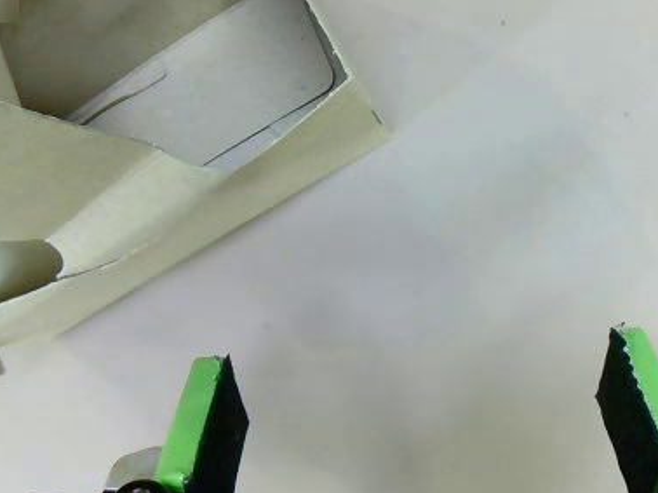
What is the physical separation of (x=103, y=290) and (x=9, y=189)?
10.7 centimetres

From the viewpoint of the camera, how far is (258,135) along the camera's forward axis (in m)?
0.25

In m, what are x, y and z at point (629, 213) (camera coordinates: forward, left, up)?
(0.218, -0.112, 0.011)

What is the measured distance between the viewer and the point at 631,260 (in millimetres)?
219

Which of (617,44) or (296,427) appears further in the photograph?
(296,427)

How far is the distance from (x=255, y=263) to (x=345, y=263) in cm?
3.7

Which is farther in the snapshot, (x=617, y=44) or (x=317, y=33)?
(x=317, y=33)

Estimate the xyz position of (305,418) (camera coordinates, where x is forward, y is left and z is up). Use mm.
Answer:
(247, 10, -69)

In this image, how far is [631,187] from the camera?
218mm

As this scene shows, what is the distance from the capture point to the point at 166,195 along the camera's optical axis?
16.6 cm

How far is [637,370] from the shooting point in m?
0.11

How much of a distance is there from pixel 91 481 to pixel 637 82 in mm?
294

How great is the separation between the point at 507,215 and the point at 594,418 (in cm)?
8.6

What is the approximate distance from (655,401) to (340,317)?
151mm

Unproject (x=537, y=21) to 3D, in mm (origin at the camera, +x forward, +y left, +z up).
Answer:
(225, -80, 87)

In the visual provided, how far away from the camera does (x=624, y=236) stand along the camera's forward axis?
8.62 inches

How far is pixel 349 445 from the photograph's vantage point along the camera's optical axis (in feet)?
0.80

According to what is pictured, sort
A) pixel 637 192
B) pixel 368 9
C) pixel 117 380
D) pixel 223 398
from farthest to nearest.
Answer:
pixel 117 380
pixel 368 9
pixel 637 192
pixel 223 398

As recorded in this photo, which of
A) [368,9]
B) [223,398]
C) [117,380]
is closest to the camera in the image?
[223,398]

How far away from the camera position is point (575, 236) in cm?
22.3

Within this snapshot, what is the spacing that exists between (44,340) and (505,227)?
21.1 centimetres

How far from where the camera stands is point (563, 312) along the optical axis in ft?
0.74

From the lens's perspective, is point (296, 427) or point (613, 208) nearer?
point (613, 208)
